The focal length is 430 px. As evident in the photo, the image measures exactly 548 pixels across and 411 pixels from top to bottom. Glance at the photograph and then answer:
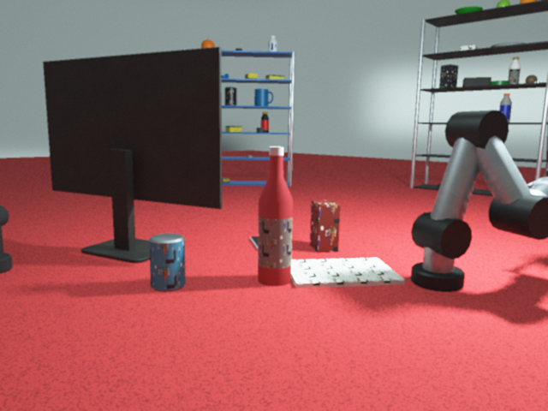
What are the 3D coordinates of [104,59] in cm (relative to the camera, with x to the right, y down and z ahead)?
(-44.9, -38.5, 114.0)

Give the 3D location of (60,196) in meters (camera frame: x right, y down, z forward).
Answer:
(-1.053, -0.044, 2.127)

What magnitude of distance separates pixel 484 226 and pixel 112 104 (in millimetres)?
1330

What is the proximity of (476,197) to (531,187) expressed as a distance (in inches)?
56.94

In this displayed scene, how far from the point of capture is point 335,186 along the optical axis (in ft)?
8.852

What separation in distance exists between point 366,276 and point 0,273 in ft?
2.767

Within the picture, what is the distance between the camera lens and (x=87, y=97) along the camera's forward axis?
118.6cm

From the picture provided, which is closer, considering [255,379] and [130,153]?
[255,379]

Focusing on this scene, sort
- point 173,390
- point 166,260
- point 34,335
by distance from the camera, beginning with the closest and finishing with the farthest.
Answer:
1. point 173,390
2. point 34,335
3. point 166,260

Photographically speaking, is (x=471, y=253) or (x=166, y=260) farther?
(x=471, y=253)

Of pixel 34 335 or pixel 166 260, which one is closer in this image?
pixel 34 335

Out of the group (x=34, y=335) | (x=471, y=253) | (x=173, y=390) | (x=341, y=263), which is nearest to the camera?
(x=173, y=390)

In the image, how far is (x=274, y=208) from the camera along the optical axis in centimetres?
91.7

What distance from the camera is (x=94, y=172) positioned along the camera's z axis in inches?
47.90

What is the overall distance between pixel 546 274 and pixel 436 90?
1760 millimetres

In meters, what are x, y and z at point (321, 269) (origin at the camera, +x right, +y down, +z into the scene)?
(0.114, 0.153, 1.033)

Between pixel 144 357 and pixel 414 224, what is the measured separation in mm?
641

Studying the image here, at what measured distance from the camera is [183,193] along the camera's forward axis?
42.77 inches

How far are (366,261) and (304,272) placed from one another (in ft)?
0.621

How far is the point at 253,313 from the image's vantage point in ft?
2.633

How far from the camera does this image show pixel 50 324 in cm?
74.4

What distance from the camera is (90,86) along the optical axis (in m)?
1.176

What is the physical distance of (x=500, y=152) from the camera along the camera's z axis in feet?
2.939
